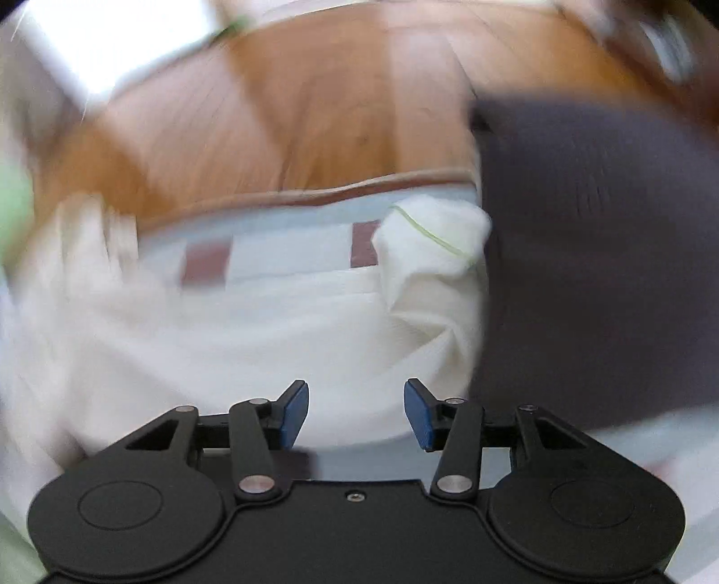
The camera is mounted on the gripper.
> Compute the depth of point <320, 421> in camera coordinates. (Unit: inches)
9.7 in.
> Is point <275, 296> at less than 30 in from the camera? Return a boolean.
True
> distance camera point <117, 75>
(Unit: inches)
41.8 in.
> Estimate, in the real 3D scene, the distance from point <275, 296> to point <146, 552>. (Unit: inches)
11.4 in.
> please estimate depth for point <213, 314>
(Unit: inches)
12.6 in.
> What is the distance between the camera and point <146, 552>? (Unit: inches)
1.3 in.
